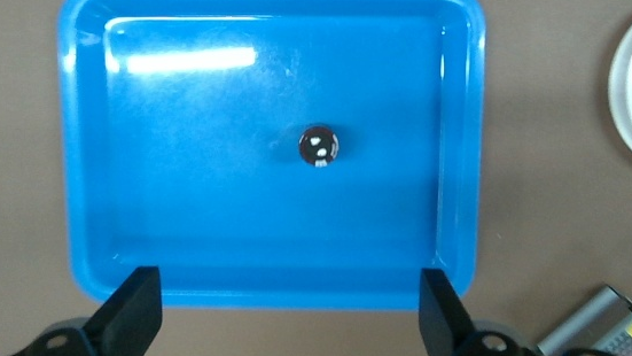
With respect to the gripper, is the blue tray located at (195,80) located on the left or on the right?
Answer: left
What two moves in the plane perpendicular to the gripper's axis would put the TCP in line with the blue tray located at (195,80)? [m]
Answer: left: 0.094; up: 0.081
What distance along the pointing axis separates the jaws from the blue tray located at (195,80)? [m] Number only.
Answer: 0.220
